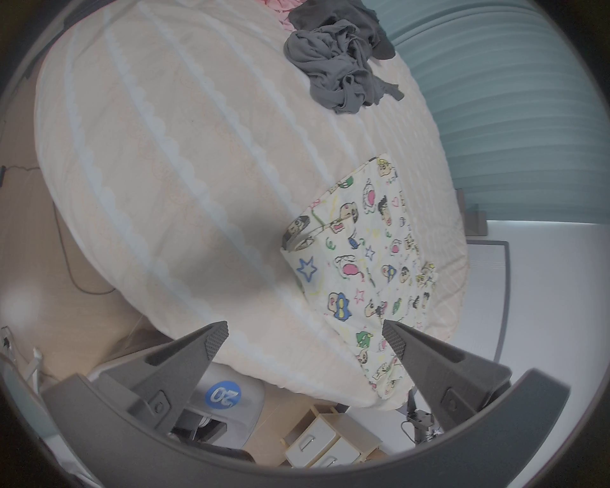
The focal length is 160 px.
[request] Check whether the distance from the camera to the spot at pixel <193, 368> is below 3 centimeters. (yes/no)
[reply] no
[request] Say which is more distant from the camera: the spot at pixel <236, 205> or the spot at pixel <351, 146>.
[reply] the spot at pixel <351, 146>
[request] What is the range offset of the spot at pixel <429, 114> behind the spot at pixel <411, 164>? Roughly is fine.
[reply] about 26 centimeters
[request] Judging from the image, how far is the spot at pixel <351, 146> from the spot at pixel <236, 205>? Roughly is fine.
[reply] about 23 centimeters
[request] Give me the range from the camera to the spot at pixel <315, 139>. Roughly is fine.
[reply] about 22 centimeters
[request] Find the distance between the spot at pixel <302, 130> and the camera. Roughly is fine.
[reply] about 20 centimeters
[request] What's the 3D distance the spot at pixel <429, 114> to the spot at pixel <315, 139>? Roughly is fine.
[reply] about 107 centimeters
